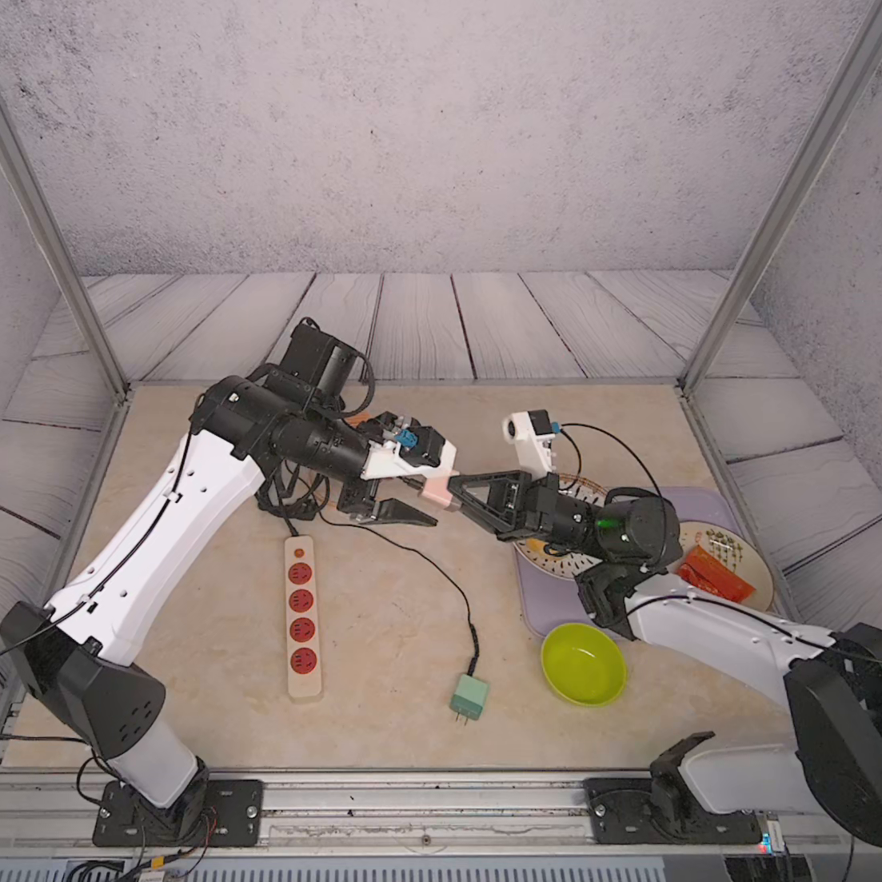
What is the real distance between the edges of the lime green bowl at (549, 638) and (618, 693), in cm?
11.7
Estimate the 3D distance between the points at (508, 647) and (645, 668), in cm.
19.4
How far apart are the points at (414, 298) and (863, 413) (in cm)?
70.1
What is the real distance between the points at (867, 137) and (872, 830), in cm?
85.1
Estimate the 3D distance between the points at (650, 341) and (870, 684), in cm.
83.0
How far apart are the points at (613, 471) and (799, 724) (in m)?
0.674
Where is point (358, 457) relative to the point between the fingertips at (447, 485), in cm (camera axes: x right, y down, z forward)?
-9.3, -3.2, -5.2
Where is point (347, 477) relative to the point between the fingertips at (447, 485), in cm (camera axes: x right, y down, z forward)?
-10.4, -1.2, -4.6
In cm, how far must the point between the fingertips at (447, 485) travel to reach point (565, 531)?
13.5
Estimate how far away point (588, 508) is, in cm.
65.8
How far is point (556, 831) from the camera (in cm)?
73.4
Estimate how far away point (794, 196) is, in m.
0.935
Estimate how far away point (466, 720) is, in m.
0.809
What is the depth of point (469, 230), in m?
1.016
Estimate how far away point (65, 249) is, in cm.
102.2
